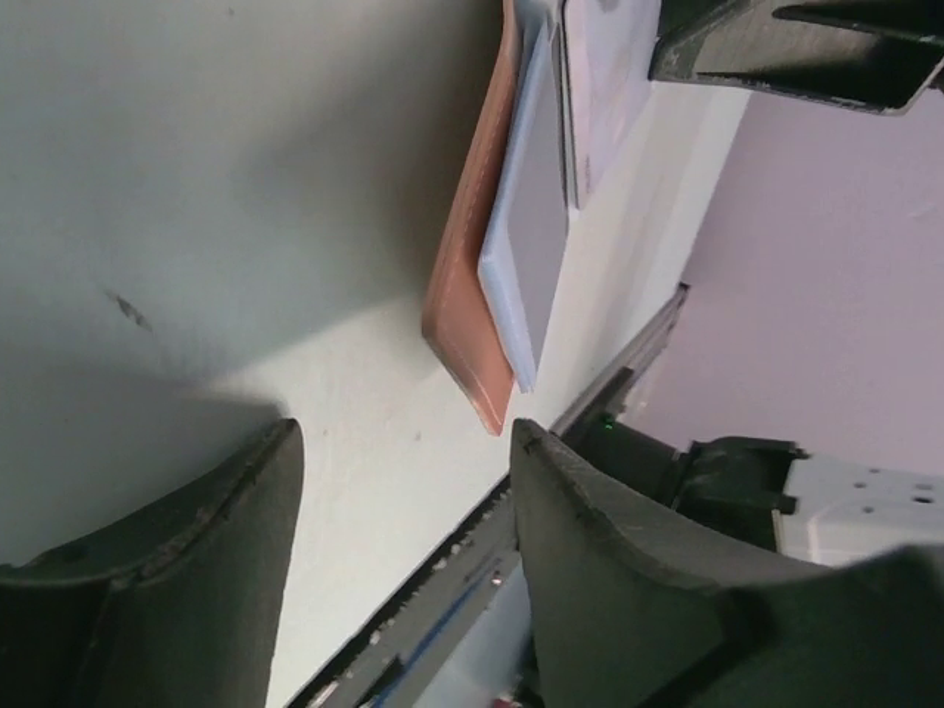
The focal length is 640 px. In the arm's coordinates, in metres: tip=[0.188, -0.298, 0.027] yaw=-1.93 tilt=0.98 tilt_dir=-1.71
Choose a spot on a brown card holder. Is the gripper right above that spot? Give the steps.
Brown card holder: pixel (459, 331)
Where the gripper would land: (327, 393)
Error right in the image: about 0.007 m
Error up in the image: about 0.029 m
Image right, in the arm's axes = (cos(yaw), sin(yaw)) = (cos(-1.93), sin(-1.93)) = (-0.352, -0.936)
Image up, in the arm's axes = (-sin(yaw), cos(yaw)) = (0.936, -0.352)
Move = error right * image right + error up * image up = 0.007 * (-0.352, -0.936) + 0.029 * (0.936, -0.352) = (0.025, -0.017) m
New position = tip + move = (0.188, -0.298) + (0.025, -0.017) = (0.213, -0.315) m
Length of the move = sqrt(0.025^2 + (-0.017)^2) = 0.030 m
Lined up (within 0.02 m)? 0.030 >= 0.02, so no
